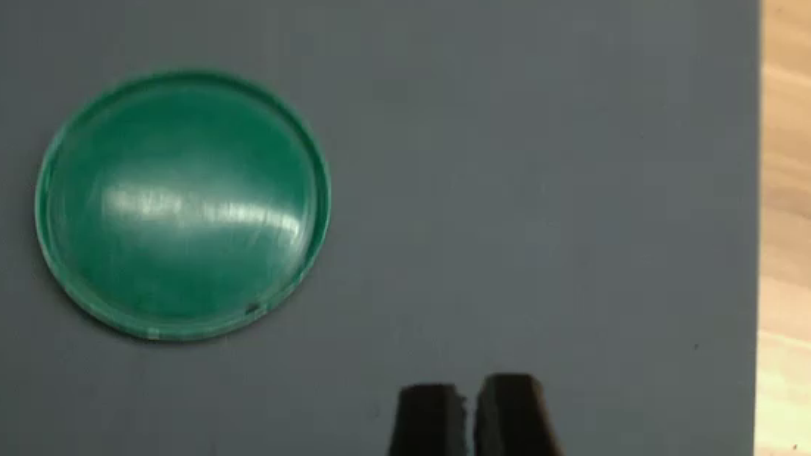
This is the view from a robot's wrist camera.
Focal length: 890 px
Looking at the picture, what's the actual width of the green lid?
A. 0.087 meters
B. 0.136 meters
A. 0.087 meters
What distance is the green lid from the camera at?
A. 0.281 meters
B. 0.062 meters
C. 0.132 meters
A. 0.281 meters
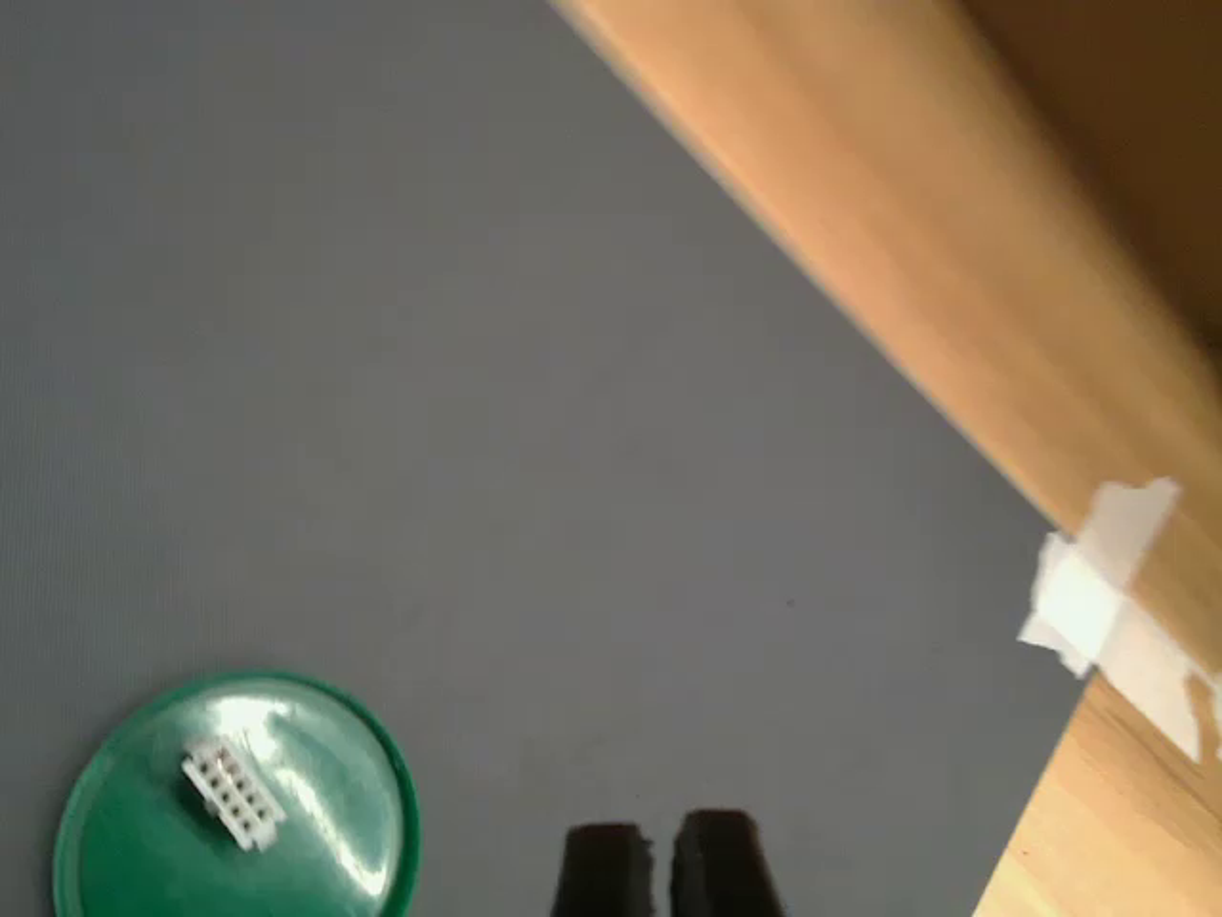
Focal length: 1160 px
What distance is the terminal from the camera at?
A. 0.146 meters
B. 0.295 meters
B. 0.295 meters
